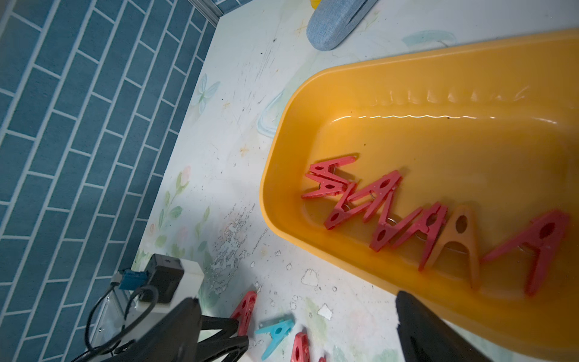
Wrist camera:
Question: closer to the fingertips — the storage box @ (439, 93) or the clothespins @ (376, 203)?
Answer: The clothespins

Question: Answer down or up: on screen, which way is the storage box @ (439, 93) from the orange clothespin @ (472, 250)?
Answer: Up

Question: fingertips past the orange clothespin @ (472, 250) after moving the gripper 10 centimeters forward?
Answer: Yes

Question: Horizontally in the image, is the clothespins @ (376, 203) on the left or the right of the orange clothespin @ (472, 250)?
Answer: Left

